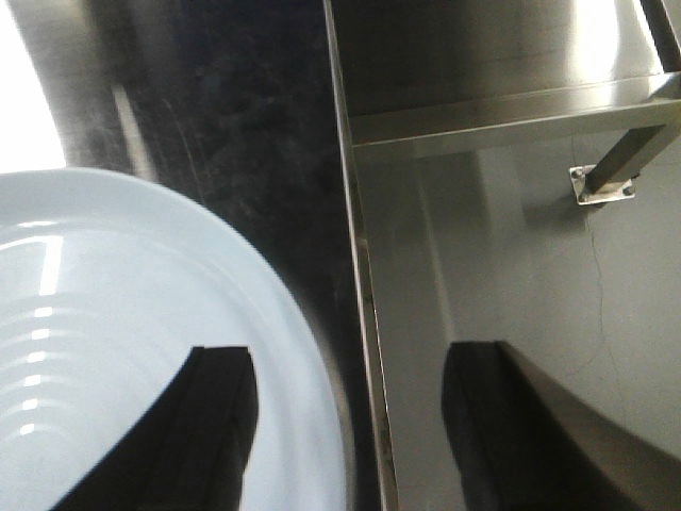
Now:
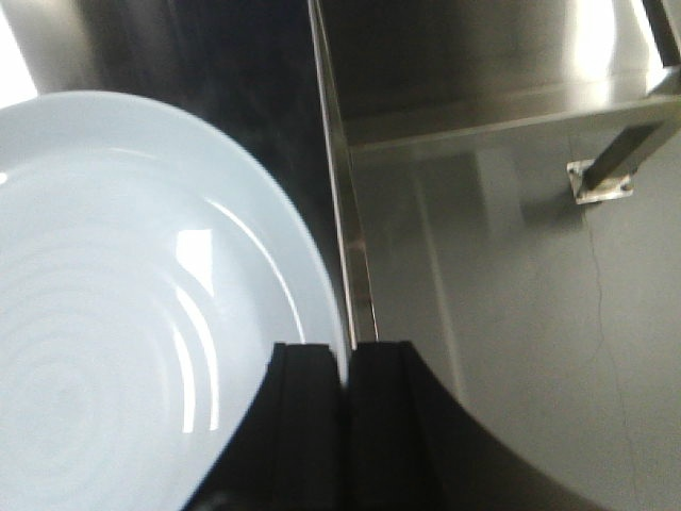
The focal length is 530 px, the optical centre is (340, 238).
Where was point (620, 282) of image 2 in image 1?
[621, 284]
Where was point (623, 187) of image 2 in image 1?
[624, 191]
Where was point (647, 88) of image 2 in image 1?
[649, 92]
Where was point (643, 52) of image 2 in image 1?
[645, 57]
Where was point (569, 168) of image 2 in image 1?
[572, 171]
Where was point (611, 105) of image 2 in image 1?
[614, 108]
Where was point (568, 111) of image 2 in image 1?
[571, 113]
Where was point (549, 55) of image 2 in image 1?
[553, 58]
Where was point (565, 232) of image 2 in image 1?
[567, 234]
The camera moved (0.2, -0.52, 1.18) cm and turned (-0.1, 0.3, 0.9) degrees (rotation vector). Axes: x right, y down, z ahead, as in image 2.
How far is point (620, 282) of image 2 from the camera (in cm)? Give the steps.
In image 1: (621, 284)
Lens distortion: small
Without the rotation = (621, 284) rotated by (0.1, -0.3, -0.9) degrees = (618, 279)
Shift in y = 279 - 282 = -3 px, too small to triangulate
Depth ≈ 94.6 cm
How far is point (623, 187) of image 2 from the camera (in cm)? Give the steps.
In image 1: (624, 191)
Lens distortion: small
Without the rotation = (624, 191) rotated by (0.1, -0.3, -0.9) degrees = (620, 186)
Shift in x = 620 - 623 = -3 px, too small to triangulate
Depth ≈ 89.0 cm
